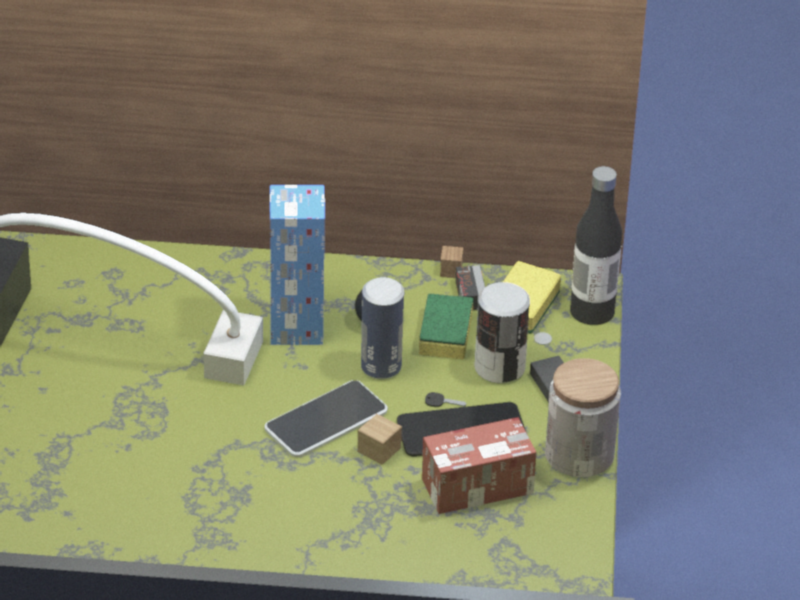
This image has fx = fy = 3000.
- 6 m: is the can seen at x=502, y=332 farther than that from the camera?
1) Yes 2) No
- 2)
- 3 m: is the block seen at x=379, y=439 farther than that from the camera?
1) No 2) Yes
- 2)
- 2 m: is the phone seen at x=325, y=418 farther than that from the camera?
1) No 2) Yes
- 2)
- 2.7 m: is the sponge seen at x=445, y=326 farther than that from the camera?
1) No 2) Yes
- 2)
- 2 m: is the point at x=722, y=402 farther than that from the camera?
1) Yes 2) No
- 1)
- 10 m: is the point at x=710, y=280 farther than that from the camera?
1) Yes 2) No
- 2)
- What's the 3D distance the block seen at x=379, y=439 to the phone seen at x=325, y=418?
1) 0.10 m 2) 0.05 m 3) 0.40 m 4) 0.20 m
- 1)
